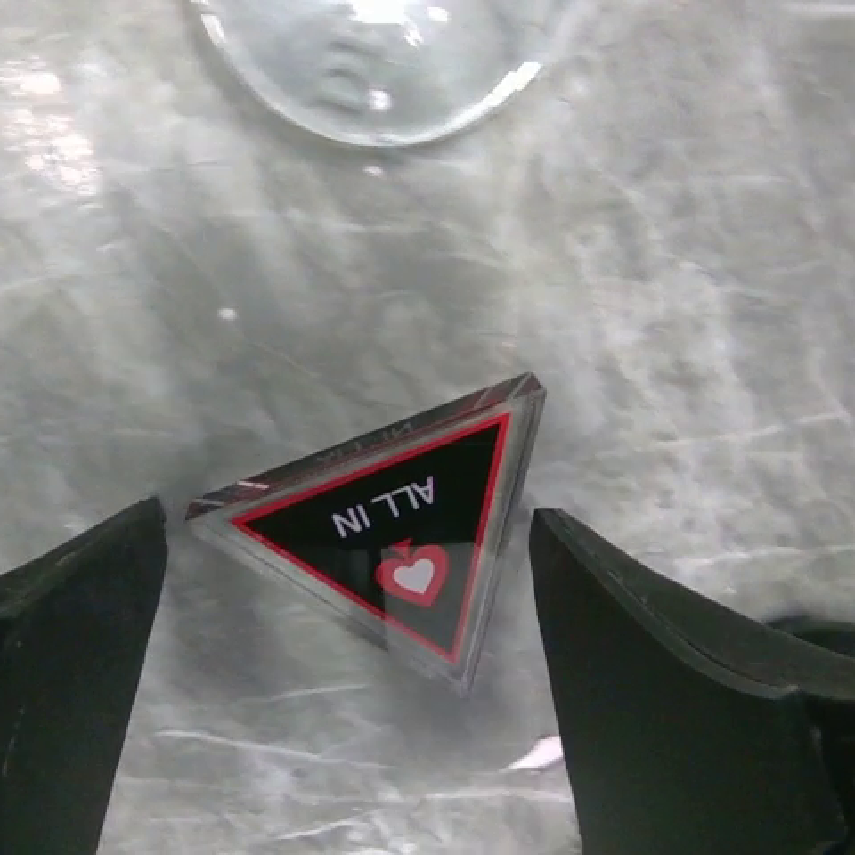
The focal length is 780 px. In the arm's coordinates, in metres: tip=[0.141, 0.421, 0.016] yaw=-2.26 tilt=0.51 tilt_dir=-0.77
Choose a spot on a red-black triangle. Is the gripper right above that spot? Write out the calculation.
Red-black triangle: at (378, 529)
Spot straight below the gripper: (344, 517)
Gap right in the picture ≈ 0.006 m
Gap up in the picture ≈ -0.003 m
Picture right, in the arm's axes = (cos(yaw), sin(yaw)) = (cos(-2.26), sin(-2.26)) = (-0.636, -0.772)
Picture up, in the arm's axes = (-sin(yaw), cos(yaw)) = (0.772, -0.636)
Move = gap right × picture right + gap up × picture up = 0.006 × (-0.636, -0.772) + (-0.003) × (0.772, -0.636) = (-0.006, -0.003) m
New position = tip + move = (0.141, 0.421) + (-0.006, -0.003) = (0.135, 0.418) m
Length of the move = √((-0.006)² + (-0.003)²) = 0.007 m
Lined up (within 0.02 m)? 0.007 < 0.02, so yes
